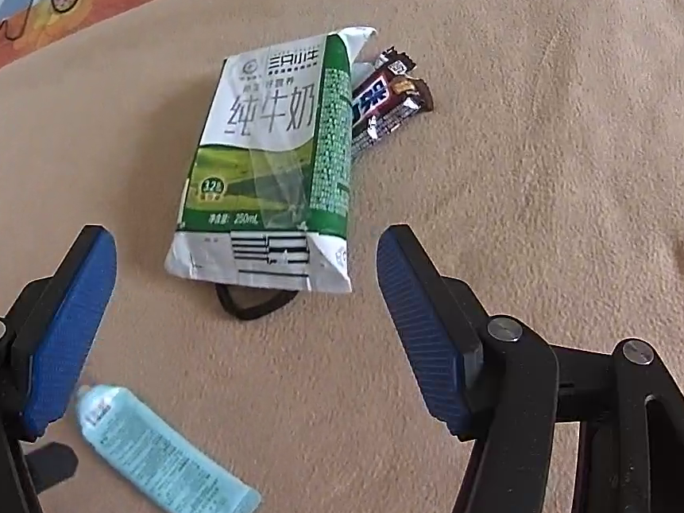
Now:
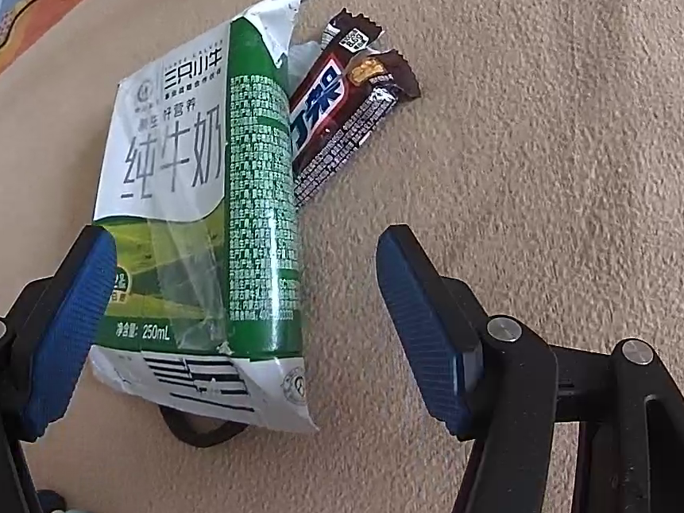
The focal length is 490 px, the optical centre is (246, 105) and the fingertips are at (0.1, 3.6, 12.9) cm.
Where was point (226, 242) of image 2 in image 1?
[312, 163]
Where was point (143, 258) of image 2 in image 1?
[240, 172]
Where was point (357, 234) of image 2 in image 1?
[381, 183]
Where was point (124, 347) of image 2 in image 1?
[214, 230]
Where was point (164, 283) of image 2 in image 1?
[258, 187]
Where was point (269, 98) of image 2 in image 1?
[347, 86]
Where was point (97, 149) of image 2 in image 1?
[195, 101]
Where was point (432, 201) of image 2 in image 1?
[432, 171]
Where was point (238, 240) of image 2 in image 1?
[320, 162]
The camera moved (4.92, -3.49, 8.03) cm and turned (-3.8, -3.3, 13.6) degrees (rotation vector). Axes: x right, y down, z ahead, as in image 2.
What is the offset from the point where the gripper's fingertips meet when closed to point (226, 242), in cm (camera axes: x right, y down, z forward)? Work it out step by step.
Match in image 1: (312, 163)
Lens distortion: small
Corrected for the turn = (312, 163) rotated by (3.8, 3.3, -13.6) degrees = (348, 110)
Shift in y = 110 - 242 = -132 px
Pixels from centre = 110 - 105 = 5 px
Depth = (focal length · move down - pixels from centre · move ahead) / shift = (490 · (-3.49) - 5 · 8.03) / (-132) = (-1710.1 - 40.15) / (-132) = -1750.25 / (-132) = 13.3 cm
Right of the camera = (x - centre x) · depth / focal length = (226 - 246) · 13.3 / 490 = -0.5 cm
Down from the camera = (y - centre y) · depth / focal length = (242 - 105) · 13.3 / 490 = 3.7 cm
From the fingertips = (right, down, depth) - fingertips = (-0.5, 3.7, 13.3) - (0.1, 3.6, 12.9) = (-0.6, 0.1, 0.4) cm
Is that point where the fingertips would close? yes
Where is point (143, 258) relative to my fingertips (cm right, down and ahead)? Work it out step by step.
Match in image 1: (240, 172)
Lens distortion: small
Corrected for the turn = (240, 172) rotated by (3.8, 3.3, -13.6) degrees = (280, 136)
Shift in x = 280 - 143 = 137 px
Pixels from centre = 280 - 246 = 34 px
Depth = (focal length · move right - pixels from centre · move ahead) / shift = (490 · 4.92 - 34 · 8.03) / 137 = (2410.8 - 273.02) / 137 = 2137.78 / 137 = 15.6 cm
Right of the camera ≈ -3.5 cm
Down from the camera ≈ 5.1 cm
From the fingertips = (right, down, depth) - fingertips = (-3.5, 5.1, 15.6) - (0.1, 3.6, 12.9) = (-3.6, 1.5, 2.7) cm
Is that point where the fingertips would close? no
